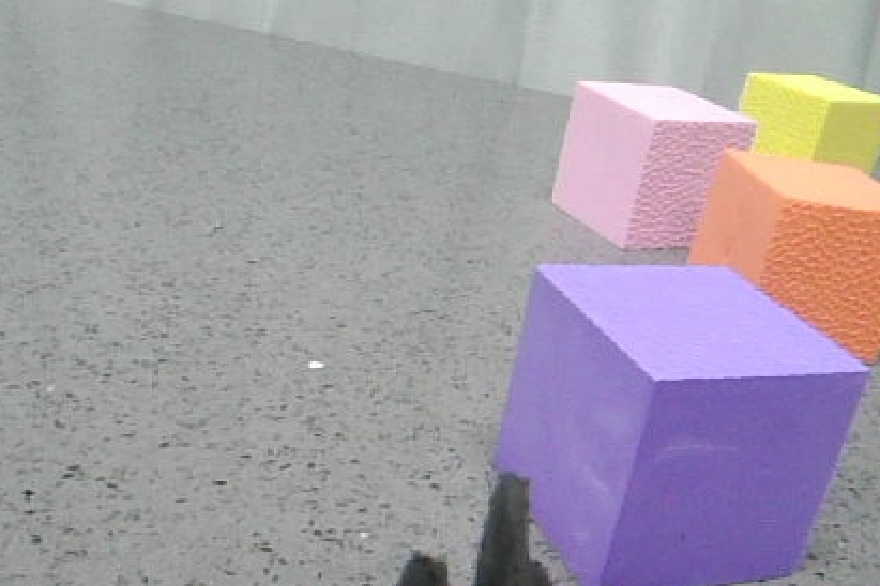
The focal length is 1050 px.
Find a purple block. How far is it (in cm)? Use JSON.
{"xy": [677, 422], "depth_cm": 22.4}
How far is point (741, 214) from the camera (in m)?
0.392
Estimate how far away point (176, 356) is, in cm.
31.1
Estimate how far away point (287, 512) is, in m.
0.253
